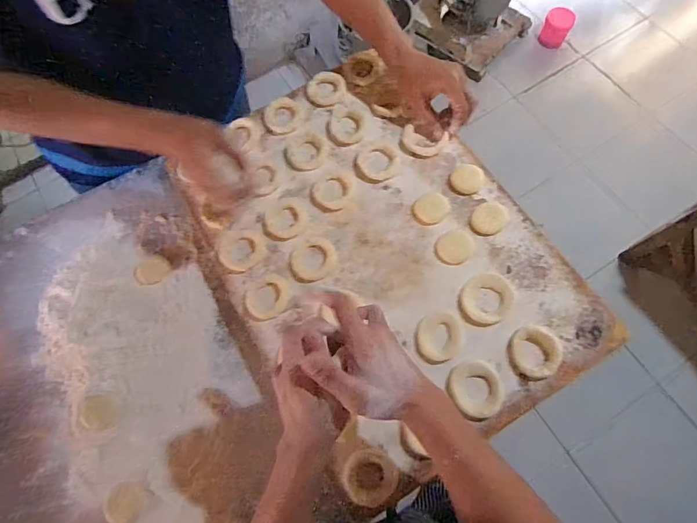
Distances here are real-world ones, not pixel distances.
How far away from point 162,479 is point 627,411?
1597 millimetres

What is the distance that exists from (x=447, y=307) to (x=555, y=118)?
1573mm

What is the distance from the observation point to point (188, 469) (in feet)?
1.72

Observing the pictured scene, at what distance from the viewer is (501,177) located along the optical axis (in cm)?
192.5

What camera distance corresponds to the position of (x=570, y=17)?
184.0 cm

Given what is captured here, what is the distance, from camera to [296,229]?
1.970 ft

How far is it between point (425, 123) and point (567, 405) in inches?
61.05

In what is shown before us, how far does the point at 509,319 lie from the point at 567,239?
1497mm

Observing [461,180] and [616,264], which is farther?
[616,264]

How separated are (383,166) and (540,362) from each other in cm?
35.5

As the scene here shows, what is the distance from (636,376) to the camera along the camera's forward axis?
146.9 cm

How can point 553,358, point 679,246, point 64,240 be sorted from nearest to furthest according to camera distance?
point 553,358 < point 64,240 < point 679,246

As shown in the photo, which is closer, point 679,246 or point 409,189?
point 409,189

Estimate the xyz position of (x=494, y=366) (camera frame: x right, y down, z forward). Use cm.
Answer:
(18.6, 13.3, 51.3)

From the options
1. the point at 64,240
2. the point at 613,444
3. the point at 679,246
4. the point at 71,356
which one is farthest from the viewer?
the point at 613,444

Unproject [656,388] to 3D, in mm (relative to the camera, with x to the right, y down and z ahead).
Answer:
(1077, 443, 1409)

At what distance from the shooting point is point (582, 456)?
1.56 metres

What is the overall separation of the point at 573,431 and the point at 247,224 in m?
1.64

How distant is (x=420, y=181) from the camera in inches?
24.22

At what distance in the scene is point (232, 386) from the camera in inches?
21.86

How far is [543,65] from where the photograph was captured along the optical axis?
1868 millimetres

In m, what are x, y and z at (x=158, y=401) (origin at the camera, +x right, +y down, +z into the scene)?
(-0.262, 0.193, 0.555)

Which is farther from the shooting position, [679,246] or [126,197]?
[679,246]
